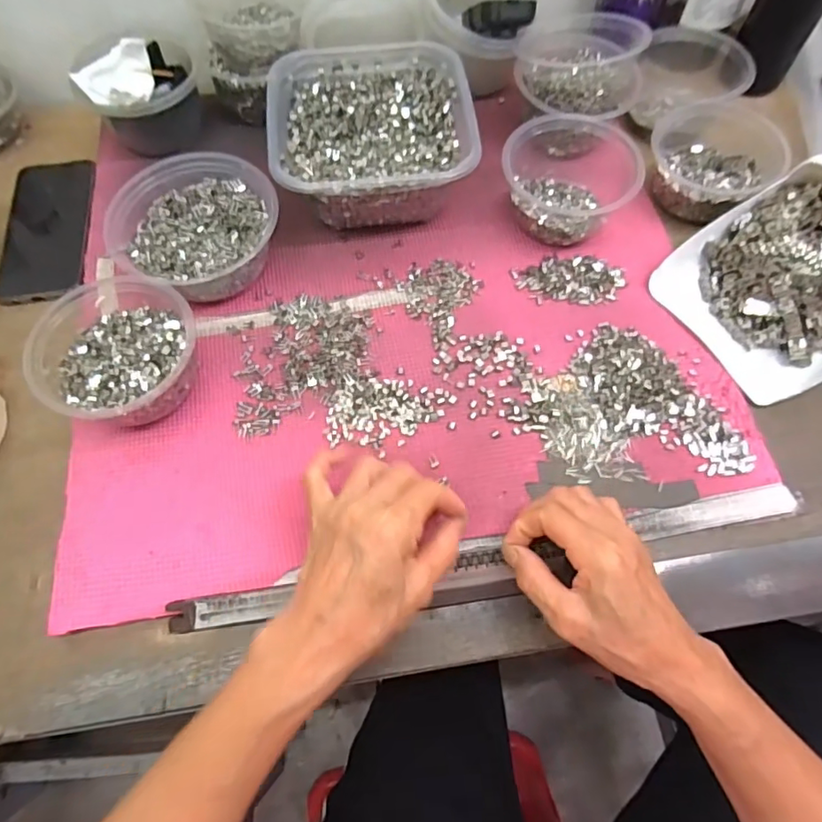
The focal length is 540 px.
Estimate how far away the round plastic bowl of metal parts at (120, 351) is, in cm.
41.6
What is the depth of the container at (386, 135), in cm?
50.2
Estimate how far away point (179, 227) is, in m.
0.442
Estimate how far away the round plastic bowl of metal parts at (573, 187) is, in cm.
48.6
